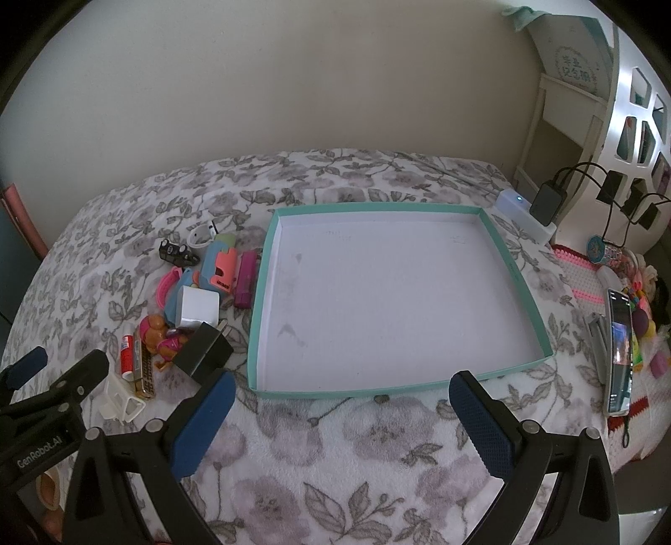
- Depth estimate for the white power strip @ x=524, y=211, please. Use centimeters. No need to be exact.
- Its depth is about 32 cm.
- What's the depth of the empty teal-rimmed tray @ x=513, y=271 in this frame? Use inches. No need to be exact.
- 10 in from the camera.
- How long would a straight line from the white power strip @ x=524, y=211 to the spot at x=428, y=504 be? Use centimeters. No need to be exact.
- Approximately 42 cm.
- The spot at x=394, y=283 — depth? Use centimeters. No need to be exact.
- 28 cm or so.
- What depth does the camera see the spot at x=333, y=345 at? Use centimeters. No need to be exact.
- It's about 24 cm away.
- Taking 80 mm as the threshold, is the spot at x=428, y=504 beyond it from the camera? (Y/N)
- Y.
